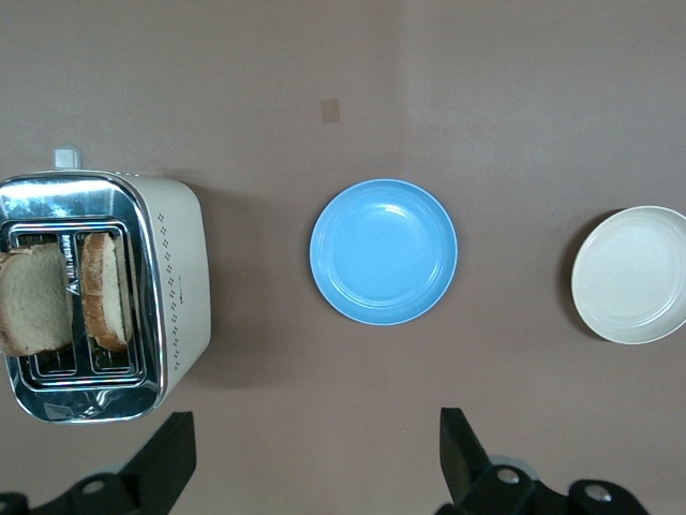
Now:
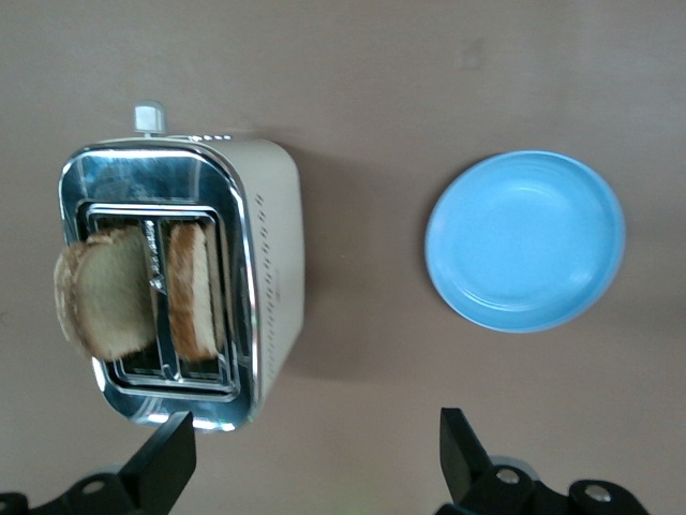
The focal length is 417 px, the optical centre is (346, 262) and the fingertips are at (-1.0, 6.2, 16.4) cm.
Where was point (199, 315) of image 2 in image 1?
[108, 305]
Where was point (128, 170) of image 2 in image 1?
[47, 194]
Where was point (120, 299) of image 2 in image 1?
[38, 303]
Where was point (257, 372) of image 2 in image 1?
[162, 360]
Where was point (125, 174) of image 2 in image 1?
[45, 197]
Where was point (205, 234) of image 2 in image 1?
[114, 243]
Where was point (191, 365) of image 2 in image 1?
[103, 360]
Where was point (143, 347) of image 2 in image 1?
[57, 346]
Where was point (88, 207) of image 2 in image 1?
[10, 227]
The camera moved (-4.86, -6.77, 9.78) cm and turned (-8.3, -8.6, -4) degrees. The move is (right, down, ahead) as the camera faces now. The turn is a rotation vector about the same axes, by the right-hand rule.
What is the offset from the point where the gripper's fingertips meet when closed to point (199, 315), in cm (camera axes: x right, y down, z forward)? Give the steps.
In image 1: (108, 305)
Lens distortion: small
Corrected for the turn = (108, 305) rotated by (8.3, 8.6, 4) degrees = (185, 230)
Disparity in y = 230 − 315 = -85 px
Pixels from centre = 230 − 262 = -32 px
Depth = (focal length × move down − pixels from centre × move ahead) ÷ disparity = (417 × (-6.77) − (-32) × 9.78) ÷ (-85) = (-2823.09 − (-312.96)) ÷ (-85) = -2510.13 ÷ (-85) = 29.5 cm
Right of the camera = (x − centre x) × depth ÷ focal length = (199 − 346) × 29.5 ÷ 417 = -10.4 cm
Down from the camera = (y − centre y) × depth ÷ focal length = (315 − 262) × 29.5 ÷ 417 = 3.7 cm
Offset = (right, down, depth) − fingertips = (-10.4, 3.7, 29.5) − (-1.0, 6.2, 16.4) = (-9.4, -2.5, 13.1) cm
Would the fingertips close on that exact spot? no
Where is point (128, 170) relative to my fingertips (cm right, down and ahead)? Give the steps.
In image 1: (47, 194)
Lens distortion: small
Corrected for the turn = (47, 194) rotated by (8.3, 8.6, 4) degrees = (132, 121)
Disparity in y = 121 − 170 = -49 px
Pixels from centre = 121 − 262 = -141 px
Depth = (focal length × move down − pixels from centre × move ahead) ÷ disparity = (417 × (-6.77) − (-141) × 9.78) ÷ (-49) = (-2823.09 − (-1378.98)) ÷ (-49) = -1444.11 ÷ (-49) = 29.5 cm
Right of the camera ≈ -15.7 cm
Down from the camera ≈ -6.6 cm
Offset = (right, down, depth) − fingertips = (-15.7, -6.6, 29.5) − (-1.0, 6.2, 16.4) = (-14.7, -12.8, 13.1) cm
Would the fingertips close on that exact spot? no
